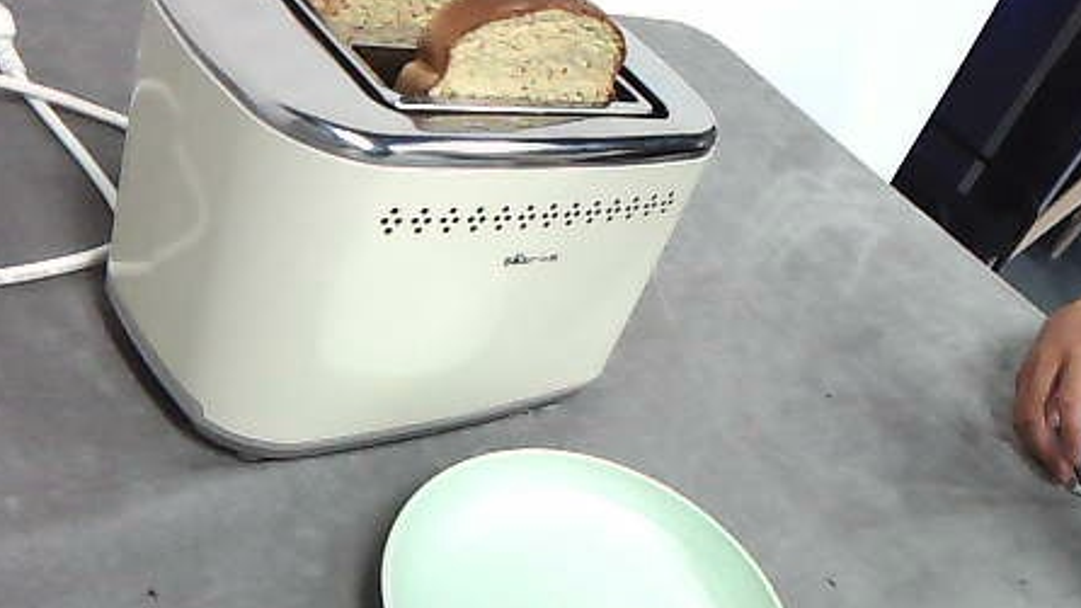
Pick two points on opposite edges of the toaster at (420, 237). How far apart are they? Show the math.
Real span ≈ 24.6 cm
Opposite edges: (121, 171), (642, 287)
Apparent span = √((642 − 121)² + (287 − 171)²) = 534 px
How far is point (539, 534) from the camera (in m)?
0.536
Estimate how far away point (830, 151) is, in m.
1.121
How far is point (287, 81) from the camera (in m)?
0.411
